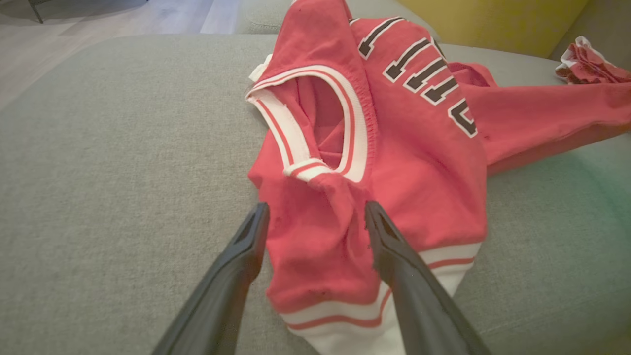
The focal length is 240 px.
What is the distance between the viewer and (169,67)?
0.277 m

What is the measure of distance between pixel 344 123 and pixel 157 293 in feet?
0.517

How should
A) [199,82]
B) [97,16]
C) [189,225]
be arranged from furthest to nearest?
[97,16], [199,82], [189,225]

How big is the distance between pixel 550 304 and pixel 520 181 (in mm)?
100

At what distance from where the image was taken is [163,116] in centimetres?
21.3

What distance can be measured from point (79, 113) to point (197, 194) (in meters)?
0.159

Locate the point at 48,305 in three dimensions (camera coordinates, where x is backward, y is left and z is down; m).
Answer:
(-0.120, 0.142, 0.072)

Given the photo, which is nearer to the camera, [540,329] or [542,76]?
[540,329]

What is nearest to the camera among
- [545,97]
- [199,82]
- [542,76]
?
[545,97]

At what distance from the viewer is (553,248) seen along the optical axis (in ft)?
0.594

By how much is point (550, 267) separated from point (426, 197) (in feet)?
0.418

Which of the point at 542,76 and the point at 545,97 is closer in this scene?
the point at 545,97

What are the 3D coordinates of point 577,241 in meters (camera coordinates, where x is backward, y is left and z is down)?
(-0.187, -0.216, 0.058)

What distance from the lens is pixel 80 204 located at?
15.3 centimetres

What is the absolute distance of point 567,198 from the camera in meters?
0.208

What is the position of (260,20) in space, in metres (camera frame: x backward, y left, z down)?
(-0.590, 0.132, -0.371)

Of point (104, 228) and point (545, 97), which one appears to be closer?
point (104, 228)

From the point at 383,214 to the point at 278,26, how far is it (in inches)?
24.70

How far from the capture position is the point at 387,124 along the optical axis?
0.587 feet

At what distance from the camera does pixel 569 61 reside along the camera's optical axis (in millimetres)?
354

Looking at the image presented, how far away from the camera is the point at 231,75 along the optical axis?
26.9 cm

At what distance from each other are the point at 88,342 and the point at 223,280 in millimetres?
115

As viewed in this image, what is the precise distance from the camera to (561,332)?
0.156m
